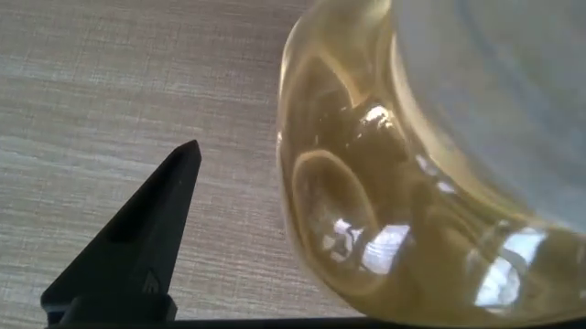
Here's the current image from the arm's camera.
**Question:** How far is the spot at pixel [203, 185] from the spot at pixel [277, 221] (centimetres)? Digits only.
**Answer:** 4.8

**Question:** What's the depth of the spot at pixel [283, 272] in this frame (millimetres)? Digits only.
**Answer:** 163

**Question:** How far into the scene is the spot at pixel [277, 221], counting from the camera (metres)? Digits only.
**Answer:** 0.170

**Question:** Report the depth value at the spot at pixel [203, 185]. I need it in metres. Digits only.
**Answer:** 0.172

